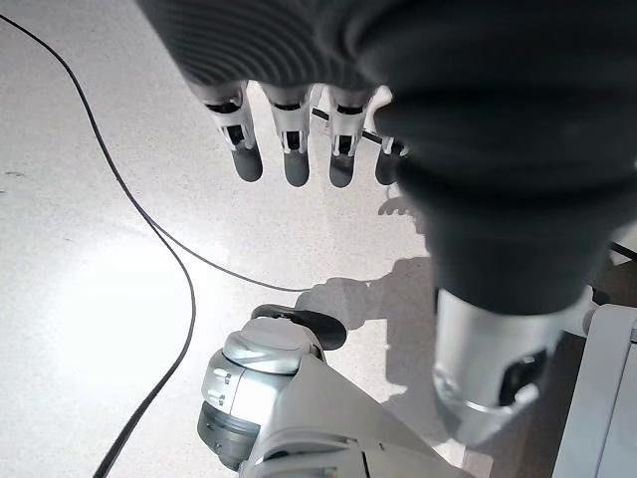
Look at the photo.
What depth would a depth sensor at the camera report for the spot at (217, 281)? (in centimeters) 57.8
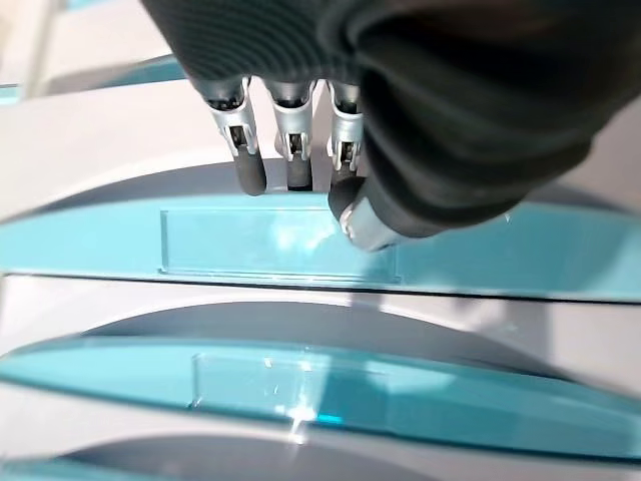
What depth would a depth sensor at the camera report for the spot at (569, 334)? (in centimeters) 10.1
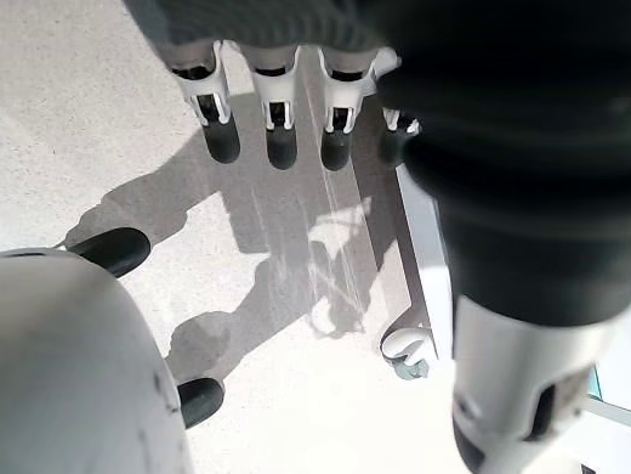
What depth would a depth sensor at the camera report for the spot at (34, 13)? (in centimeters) 51.7
